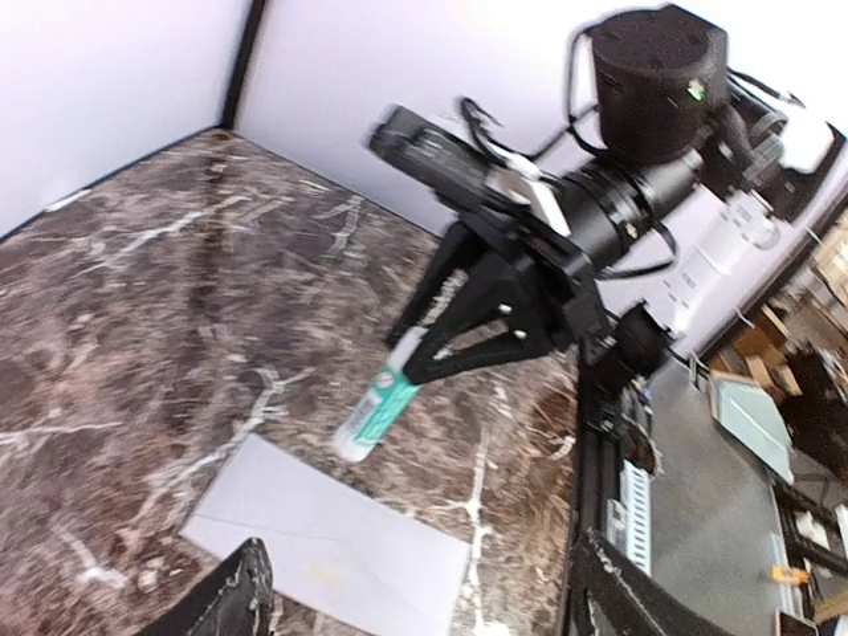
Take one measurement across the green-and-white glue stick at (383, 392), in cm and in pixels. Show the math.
Real size ≈ 2.3 cm
Opposite edges: (371, 384), (404, 407)
Apparent size = sqrt((404 - 371)^2 + (407 - 384)^2) = 40 px
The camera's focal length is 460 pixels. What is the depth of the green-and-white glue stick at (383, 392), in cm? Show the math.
Distance from the camera = focal length * real size / apparent size = 460 * 2.3 / 40 = 26.4 cm
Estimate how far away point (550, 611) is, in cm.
35.0
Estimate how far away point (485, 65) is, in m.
0.605
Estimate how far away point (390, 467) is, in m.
0.403
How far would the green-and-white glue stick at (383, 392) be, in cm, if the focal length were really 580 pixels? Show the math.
Distance from the camera = focal length * real size / apparent size = 580 * 2.3 / 40 = 33.4 cm
